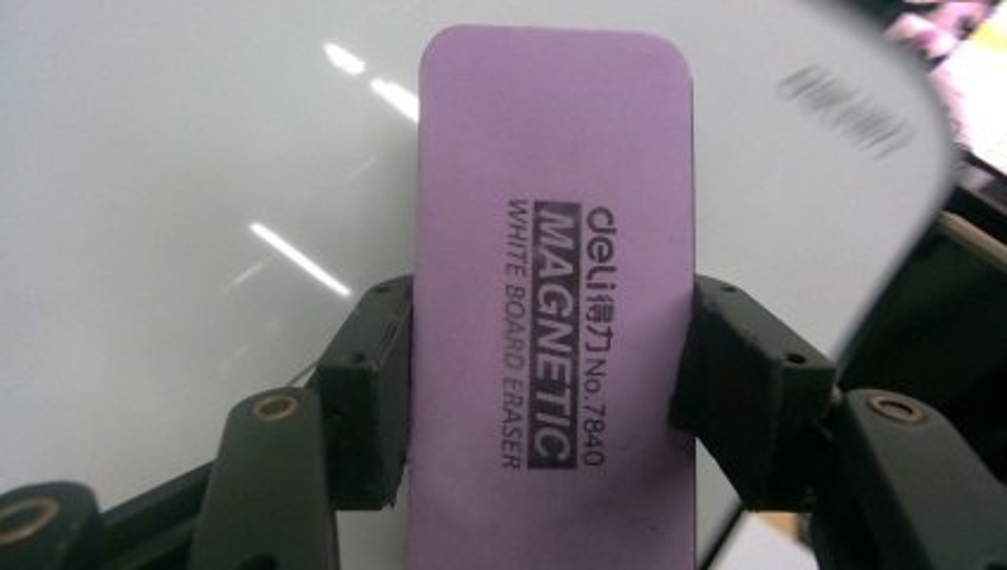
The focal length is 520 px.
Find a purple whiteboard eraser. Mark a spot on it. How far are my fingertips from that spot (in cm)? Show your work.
Where the fingertips would meet: at (543, 314), depth ≈ 11.2 cm
Purple whiteboard eraser: at (554, 480), depth ≈ 8.4 cm
Ahead = object depth - fingertip depth = 8.4 - 11.2 = -2.8 cm
Right of the fingertips ≈ 0.0 cm
Down from the fingertips ≈ 2.5 cm
Distance = sqrt(ahead^2 + right^2 + down^2) = sqrt((-2.8)^2 + 0.0^2 + 2.5^2) = 3.8 cm
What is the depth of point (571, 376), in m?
0.084
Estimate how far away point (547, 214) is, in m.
0.084
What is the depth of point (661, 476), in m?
0.085
